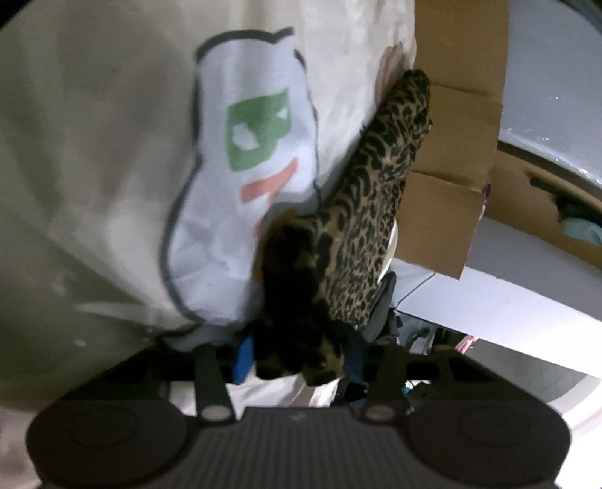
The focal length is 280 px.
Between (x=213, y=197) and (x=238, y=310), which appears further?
(x=238, y=310)

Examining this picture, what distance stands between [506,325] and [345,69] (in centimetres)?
81.7

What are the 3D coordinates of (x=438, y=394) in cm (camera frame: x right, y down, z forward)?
(3.6, 3.5, 6.2)

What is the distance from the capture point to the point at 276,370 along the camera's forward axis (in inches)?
5.38

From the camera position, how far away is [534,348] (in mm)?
635

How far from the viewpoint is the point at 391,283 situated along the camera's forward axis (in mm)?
710

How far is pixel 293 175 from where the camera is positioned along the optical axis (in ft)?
0.45

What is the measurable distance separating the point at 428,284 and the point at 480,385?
711 mm

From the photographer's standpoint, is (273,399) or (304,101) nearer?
(304,101)

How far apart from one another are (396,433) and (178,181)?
0.09m

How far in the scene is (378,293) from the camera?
0.65 metres

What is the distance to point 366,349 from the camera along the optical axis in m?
0.10

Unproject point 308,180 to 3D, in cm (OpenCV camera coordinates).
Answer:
(0.4, -4.6, 15.6)

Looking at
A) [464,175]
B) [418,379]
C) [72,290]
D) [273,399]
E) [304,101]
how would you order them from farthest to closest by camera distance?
[464,175] > [273,399] > [304,101] > [418,379] > [72,290]

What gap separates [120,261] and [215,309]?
0.170 feet

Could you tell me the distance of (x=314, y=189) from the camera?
0.17 metres

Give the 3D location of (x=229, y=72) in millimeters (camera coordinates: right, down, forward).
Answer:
(-25, -66, 79)

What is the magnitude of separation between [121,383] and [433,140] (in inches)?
24.69

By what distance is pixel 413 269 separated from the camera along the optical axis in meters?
0.71

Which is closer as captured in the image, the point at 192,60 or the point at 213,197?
the point at 192,60

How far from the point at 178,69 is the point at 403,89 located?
31.2cm

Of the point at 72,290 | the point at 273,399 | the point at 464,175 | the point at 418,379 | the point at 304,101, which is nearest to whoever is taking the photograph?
the point at 72,290

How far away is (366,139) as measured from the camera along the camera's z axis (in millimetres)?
226
